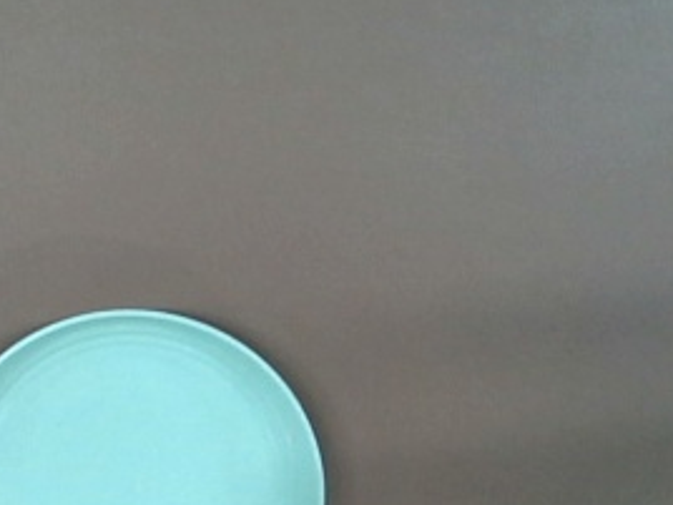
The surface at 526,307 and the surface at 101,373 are 220 millimeters apart.
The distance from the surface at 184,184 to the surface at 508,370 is 193 millimeters.
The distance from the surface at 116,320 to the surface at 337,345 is 115 millimeters.
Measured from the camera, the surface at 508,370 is 523 millimeters away.
